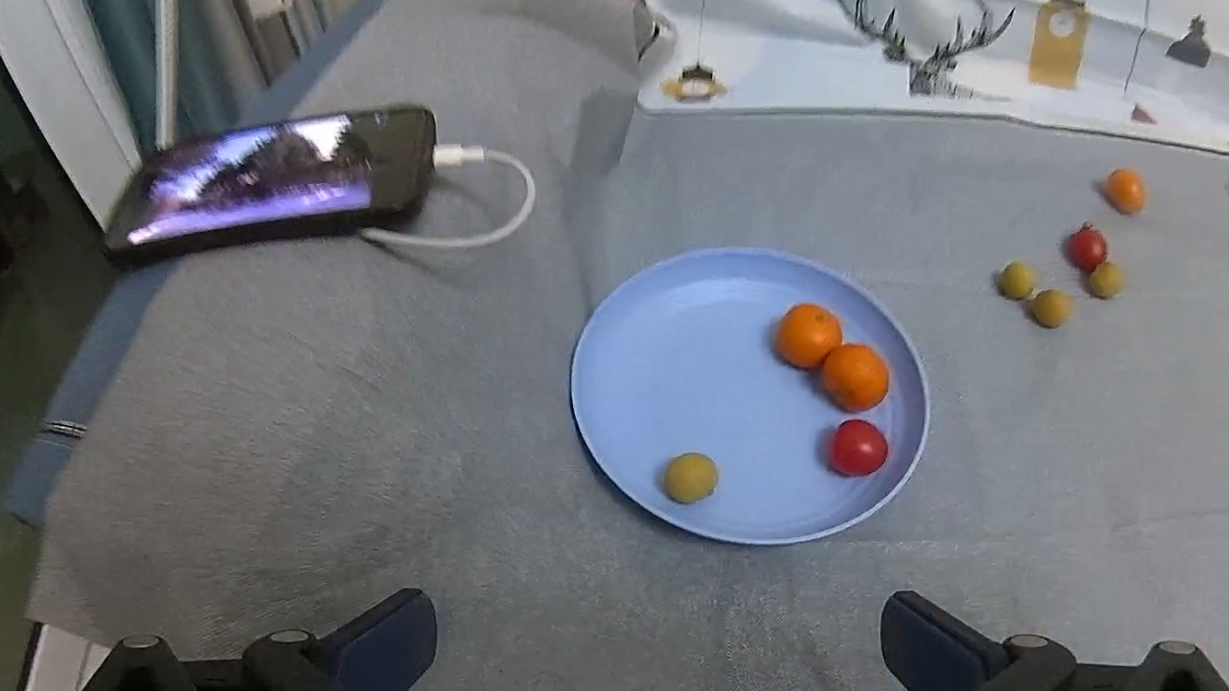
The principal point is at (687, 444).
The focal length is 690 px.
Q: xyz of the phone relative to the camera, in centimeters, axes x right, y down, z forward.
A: (-16.7, -10.9, 24.8)
